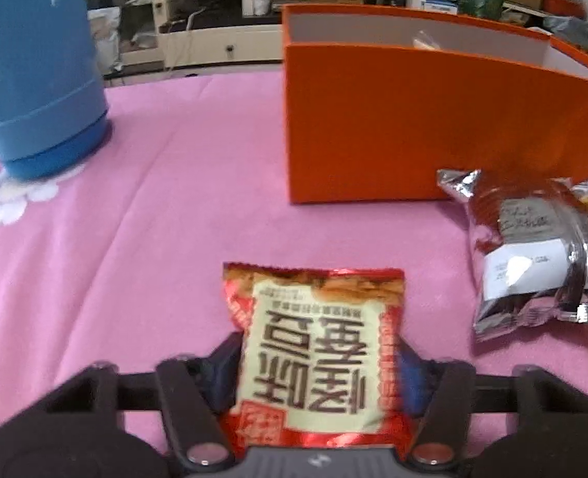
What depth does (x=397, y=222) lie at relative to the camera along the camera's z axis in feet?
0.755

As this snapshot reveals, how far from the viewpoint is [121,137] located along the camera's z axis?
1.090 feet

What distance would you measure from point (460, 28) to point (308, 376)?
13.47 inches

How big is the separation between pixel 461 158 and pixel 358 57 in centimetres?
9.4

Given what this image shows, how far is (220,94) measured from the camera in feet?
1.287

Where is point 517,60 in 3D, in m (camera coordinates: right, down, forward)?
(0.226, -0.186, 0.318)

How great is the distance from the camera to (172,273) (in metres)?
0.206

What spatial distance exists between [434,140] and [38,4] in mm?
317

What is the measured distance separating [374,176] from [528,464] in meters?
0.197

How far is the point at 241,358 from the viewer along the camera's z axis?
124 mm

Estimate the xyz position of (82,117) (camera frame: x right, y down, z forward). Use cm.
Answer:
(-18.5, -10.5, 28.8)

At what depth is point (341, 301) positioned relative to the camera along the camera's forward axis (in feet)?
0.466

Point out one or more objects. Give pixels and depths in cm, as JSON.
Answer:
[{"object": "blue plastic thermos jug", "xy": [27, 44], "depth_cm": 22.4}, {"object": "orange cardboard box", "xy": [440, 127], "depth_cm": 20.7}, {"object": "whole counter", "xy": [114, 225], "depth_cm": 23.8}, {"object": "crinkled silver foil pack", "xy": [528, 256], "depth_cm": 15.5}, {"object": "red foil pouch", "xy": [319, 349], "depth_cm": 12.8}]

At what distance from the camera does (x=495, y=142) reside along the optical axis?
21.3 centimetres

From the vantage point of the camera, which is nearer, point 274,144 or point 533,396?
point 533,396

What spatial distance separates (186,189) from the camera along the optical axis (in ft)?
0.862

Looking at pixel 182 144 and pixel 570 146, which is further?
pixel 182 144

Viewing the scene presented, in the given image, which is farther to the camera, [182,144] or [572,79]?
[182,144]
